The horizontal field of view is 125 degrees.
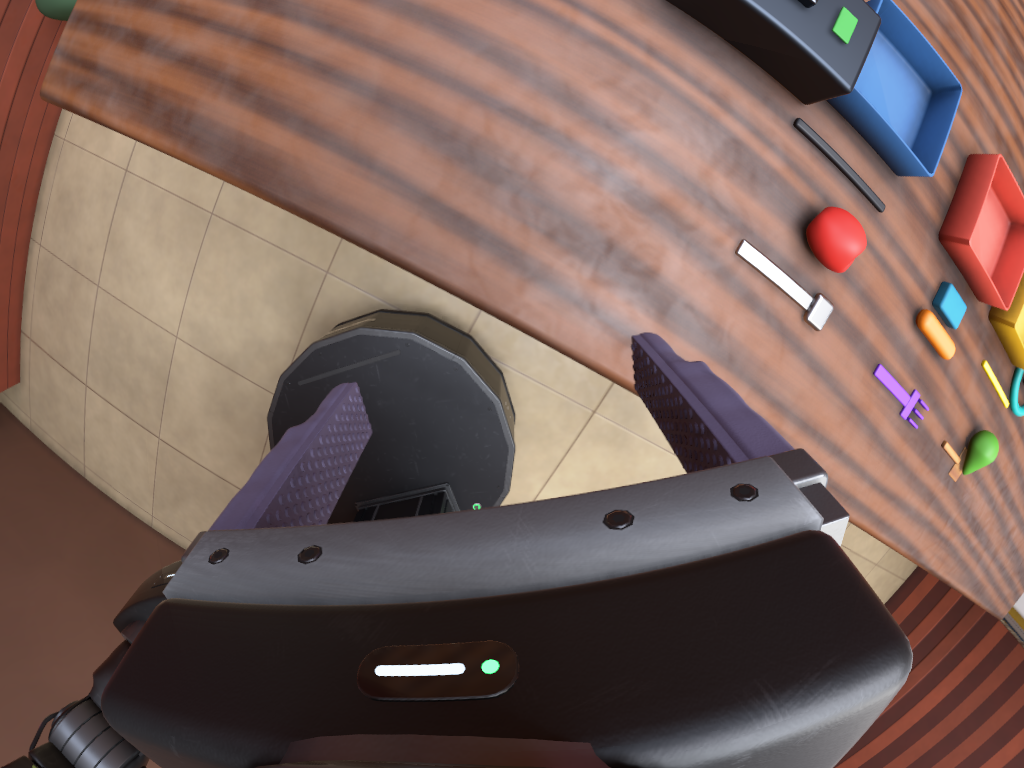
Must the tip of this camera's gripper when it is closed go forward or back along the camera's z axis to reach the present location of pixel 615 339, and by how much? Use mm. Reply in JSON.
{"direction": "forward", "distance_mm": 194}

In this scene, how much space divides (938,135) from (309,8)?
0.58 metres

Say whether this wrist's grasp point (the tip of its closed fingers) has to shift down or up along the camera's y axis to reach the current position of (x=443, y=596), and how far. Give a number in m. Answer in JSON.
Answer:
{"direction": "down", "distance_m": 0.028}

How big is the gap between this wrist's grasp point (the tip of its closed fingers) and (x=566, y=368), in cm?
103.6

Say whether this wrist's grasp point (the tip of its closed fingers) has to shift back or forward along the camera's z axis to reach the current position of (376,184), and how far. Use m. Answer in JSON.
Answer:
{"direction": "forward", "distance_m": 0.149}

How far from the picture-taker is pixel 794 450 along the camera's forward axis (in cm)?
8.6

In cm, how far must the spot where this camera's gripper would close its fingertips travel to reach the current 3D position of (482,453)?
84.2

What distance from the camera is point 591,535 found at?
0.213 feet

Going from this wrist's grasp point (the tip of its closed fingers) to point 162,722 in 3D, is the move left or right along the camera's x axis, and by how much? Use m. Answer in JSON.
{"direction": "left", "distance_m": 0.039}

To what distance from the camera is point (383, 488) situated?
104.4 centimetres

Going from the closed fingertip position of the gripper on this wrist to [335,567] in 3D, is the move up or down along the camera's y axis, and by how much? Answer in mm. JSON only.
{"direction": "down", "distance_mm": 28}

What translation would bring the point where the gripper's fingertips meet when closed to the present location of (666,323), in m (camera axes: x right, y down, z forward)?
(0.136, -0.051, 0.189)

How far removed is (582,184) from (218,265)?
1.17m

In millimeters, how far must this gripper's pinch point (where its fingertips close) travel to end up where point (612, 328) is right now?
216

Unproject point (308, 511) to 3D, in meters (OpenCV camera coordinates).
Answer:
(-0.060, 0.038, 0.126)

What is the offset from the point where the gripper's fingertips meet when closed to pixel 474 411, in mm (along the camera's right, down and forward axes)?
(-72, 57, 792)

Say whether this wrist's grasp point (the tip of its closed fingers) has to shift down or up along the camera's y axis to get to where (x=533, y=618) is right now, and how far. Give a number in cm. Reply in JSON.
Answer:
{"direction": "down", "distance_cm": 2.8}

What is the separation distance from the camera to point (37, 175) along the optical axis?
2.984 ft

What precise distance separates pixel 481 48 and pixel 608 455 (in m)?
1.14

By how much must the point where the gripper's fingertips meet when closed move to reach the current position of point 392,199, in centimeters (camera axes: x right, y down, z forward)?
(-8.7, -14.5, 15.3)
